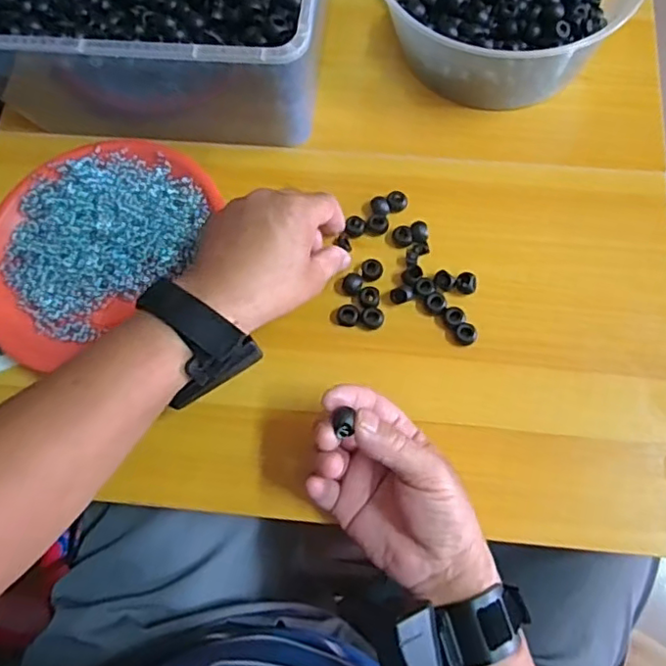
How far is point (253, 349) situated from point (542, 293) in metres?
0.226

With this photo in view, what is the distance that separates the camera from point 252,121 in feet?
1.580

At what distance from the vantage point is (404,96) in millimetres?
526

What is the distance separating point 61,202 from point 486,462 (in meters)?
0.383

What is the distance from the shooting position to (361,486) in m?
0.405

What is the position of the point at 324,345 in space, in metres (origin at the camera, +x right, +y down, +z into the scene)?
(-0.004, 0.008, 0.462)

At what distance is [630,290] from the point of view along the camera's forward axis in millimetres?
441

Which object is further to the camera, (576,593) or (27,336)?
(27,336)

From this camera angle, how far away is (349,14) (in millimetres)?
538

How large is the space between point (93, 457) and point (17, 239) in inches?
9.05

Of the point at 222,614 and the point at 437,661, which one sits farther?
the point at 222,614

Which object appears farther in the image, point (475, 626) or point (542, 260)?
point (542, 260)

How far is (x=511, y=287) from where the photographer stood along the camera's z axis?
45.2 centimetres

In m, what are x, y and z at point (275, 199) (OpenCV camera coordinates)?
(-0.038, -0.093, 0.401)

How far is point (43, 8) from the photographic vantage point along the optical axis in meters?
0.469

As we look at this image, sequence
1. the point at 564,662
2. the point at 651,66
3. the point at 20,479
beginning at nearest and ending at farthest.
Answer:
the point at 20,479, the point at 564,662, the point at 651,66

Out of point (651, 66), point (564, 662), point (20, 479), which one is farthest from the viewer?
point (651, 66)

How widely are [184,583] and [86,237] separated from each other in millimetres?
276

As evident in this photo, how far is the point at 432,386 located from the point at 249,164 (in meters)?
0.244

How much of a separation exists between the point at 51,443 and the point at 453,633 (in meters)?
0.256

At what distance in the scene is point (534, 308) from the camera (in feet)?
1.471

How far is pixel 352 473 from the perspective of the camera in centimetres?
40.8

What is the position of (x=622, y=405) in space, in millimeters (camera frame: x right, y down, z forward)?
(217, 54, 425)
